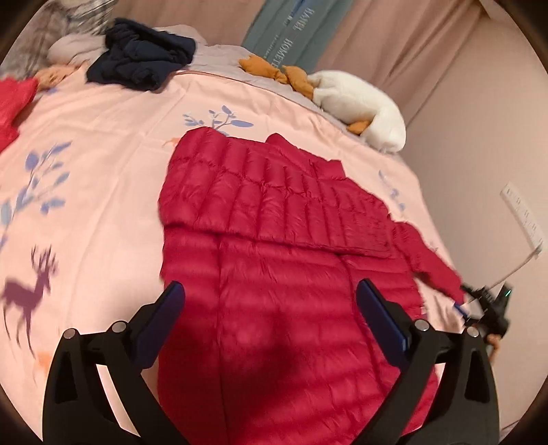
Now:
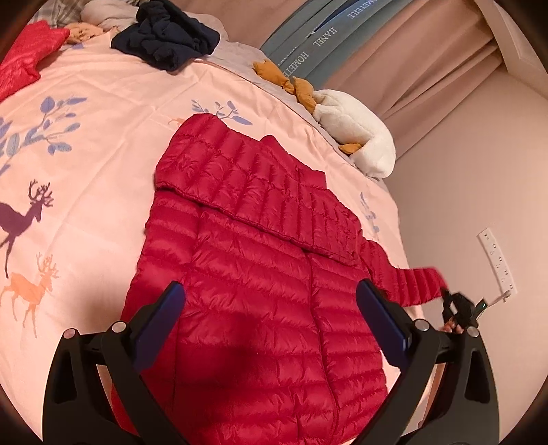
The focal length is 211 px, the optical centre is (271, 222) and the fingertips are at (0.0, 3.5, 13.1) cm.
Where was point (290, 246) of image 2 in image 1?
[322, 254]
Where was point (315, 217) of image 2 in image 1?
[342, 215]
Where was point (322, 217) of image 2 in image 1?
[349, 213]
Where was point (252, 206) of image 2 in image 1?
[274, 221]
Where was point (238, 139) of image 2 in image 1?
[242, 147]
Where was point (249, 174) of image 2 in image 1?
[262, 184]
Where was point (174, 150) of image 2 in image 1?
[174, 179]
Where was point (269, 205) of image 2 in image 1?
[291, 215]
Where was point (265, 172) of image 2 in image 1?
[280, 178]
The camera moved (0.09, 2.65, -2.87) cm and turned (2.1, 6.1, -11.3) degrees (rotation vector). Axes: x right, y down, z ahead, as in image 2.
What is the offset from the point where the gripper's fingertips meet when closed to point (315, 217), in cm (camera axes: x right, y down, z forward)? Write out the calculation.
In image 1: (342, 215)
Lens distortion: small
Without the rotation = (342, 215) rotated by (-2.1, -6.1, 11.3) degrees = (317, 234)
Shift in y = 234 − 217 = 17 px
Pixels from centre = 234 − 222 = 12 px
Depth = (focal length × move down − pixels from centre × move ahead) ÷ shift = (211 × 2.65 − 12 × (-2.87)) ÷ 17 = (559.15 − (-34.44)) ÷ 17 = 593.59 ÷ 17 = 34.9 cm
Right of the camera ≈ 7.4 cm
Down from the camera ≈ -0.7 cm
From the fingertips = (right, down, depth) − fingertips = (7.4, -0.7, 34.9) − (0.0, 3.5, 13.1) = (7.4, -4.2, 21.8) cm
Between the fingers? no
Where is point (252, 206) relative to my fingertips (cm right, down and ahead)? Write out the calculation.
In image 1: (274, 221)
Lens distortion: small
Without the rotation = (274, 221) rotated by (-2.1, -6.1, 11.3) degrees = (251, 227)
Shift in y = 227 − 206 = 21 px
Pixels from centre = 227 − 222 = 5 px
Depth = (focal length × move down − pixels from centre × move ahead) ÷ shift = (211 × 2.65 − 5 × (-2.87)) ÷ 21 = (559.15 − (-14.35)) ÷ 21 = 573.5 ÷ 21 = 27.3 cm
Right of the camera = (x − centre x) × depth ÷ focal length = (252 − 271) × 27.3 ÷ 211 = -2.5 cm
Down from the camera = (y − centre y) × depth ÷ focal length = (206 − 222) × 27.3 ÷ 211 = -2.1 cm
From the fingertips = (right, down, depth) − fingertips = (-2.5, -2.1, 27.3) − (0.0, 3.5, 13.1) = (-2.5, -5.6, 14.2) cm
Between the fingers? no
